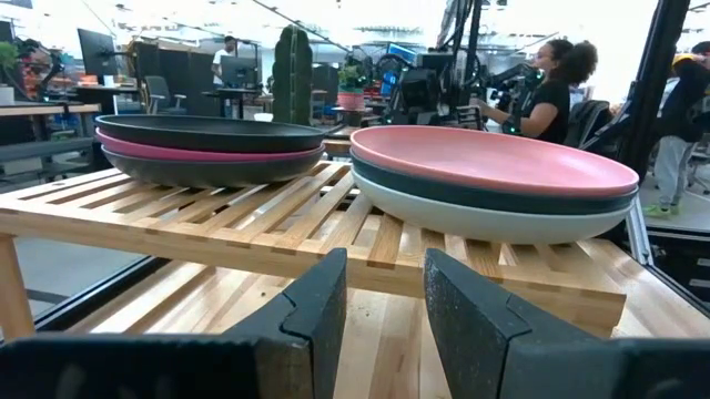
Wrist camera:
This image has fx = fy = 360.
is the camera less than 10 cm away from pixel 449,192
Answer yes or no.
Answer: No
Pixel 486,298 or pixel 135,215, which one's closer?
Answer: Pixel 486,298
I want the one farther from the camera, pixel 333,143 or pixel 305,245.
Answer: Pixel 333,143
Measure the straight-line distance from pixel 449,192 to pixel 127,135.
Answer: 20.4 cm
